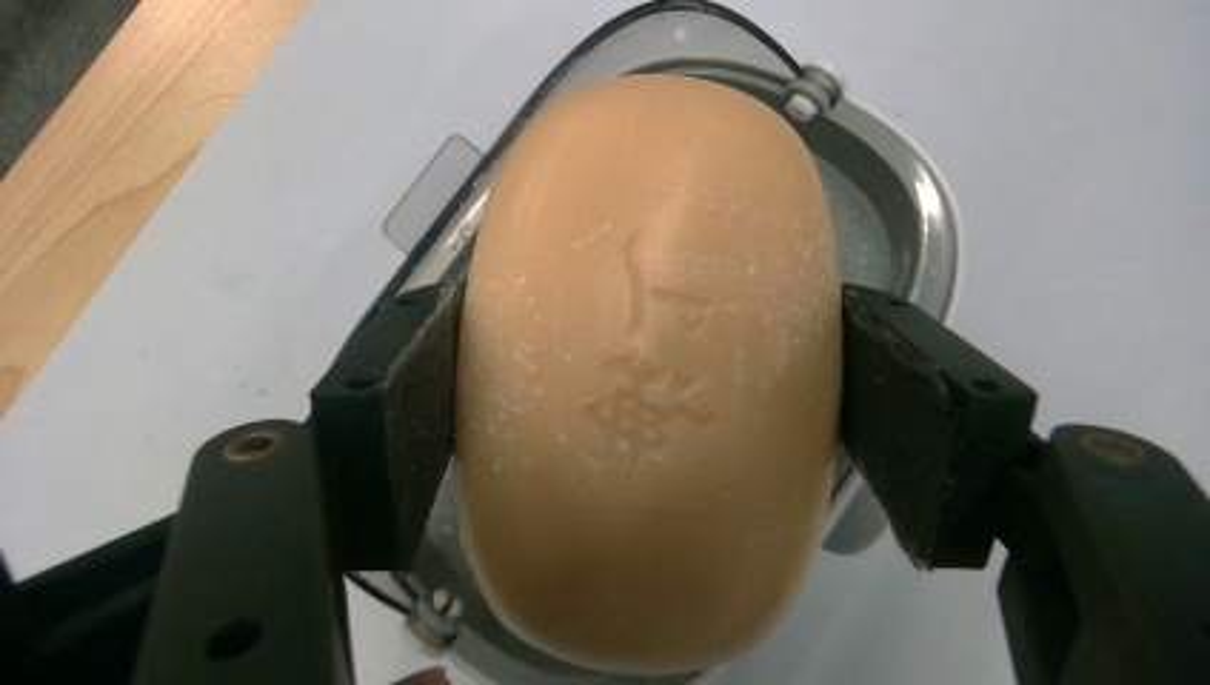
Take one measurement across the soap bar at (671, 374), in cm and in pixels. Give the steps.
Physical size ≈ 5.4 cm
Edges: (457, 367), (837, 380)
Size in the image = √((837 - 457)² + (380 - 367)²) = 380 px
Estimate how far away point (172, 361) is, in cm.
16.7
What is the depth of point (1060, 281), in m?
0.160
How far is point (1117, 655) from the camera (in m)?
0.049
